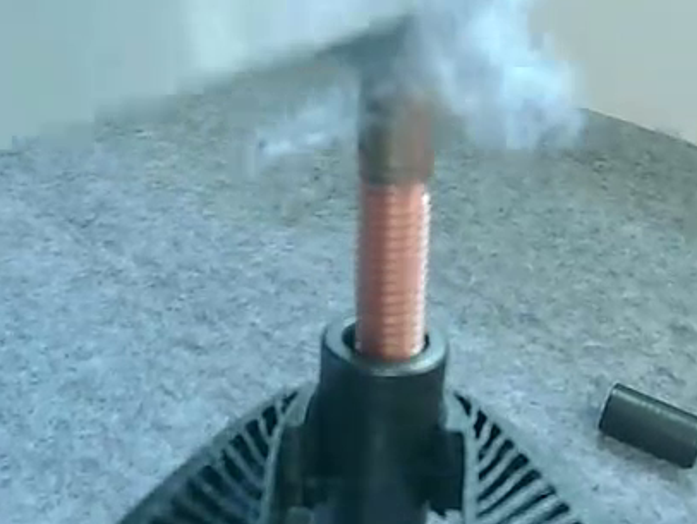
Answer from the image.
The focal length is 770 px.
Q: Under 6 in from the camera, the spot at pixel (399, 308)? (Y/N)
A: Y
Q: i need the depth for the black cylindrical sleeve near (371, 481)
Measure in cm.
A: 11.0 cm
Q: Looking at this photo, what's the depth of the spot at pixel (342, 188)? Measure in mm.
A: 409 mm
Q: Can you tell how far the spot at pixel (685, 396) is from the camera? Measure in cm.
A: 28.9 cm
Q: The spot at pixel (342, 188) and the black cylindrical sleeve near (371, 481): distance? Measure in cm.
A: 30.7 cm
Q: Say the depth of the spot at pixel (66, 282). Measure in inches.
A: 13.5 in
